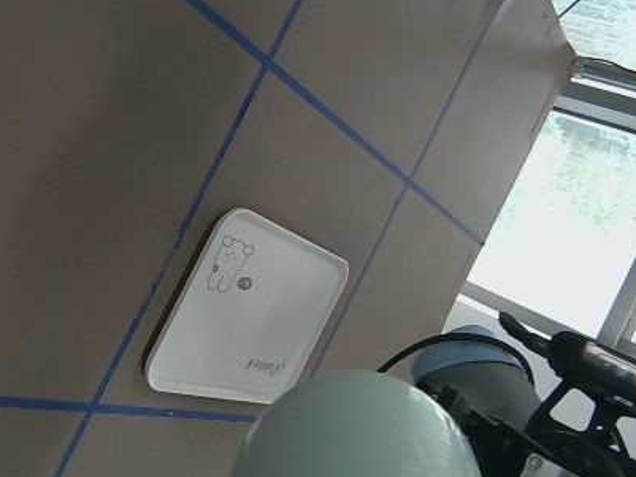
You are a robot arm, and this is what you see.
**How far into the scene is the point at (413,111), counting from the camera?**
Approximately 102.4 cm

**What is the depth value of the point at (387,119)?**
Approximately 98.0 cm

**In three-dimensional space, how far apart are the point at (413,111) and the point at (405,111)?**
Approximately 2.0 cm

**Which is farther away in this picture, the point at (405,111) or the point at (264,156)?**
The point at (405,111)

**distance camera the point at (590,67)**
Approximately 138.3 cm

